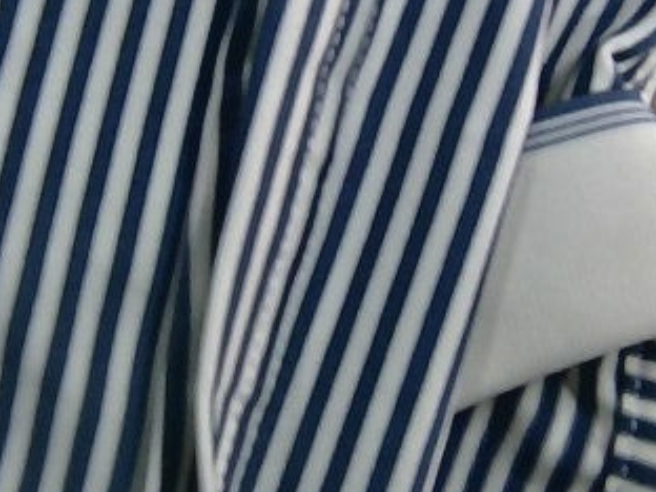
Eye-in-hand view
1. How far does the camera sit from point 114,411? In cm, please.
13.9 cm
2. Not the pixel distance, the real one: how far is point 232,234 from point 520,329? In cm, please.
4.8 cm
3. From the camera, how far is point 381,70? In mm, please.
147 mm
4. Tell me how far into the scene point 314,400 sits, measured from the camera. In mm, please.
146 mm
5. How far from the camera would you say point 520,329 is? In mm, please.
152 mm
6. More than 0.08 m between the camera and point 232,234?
Yes
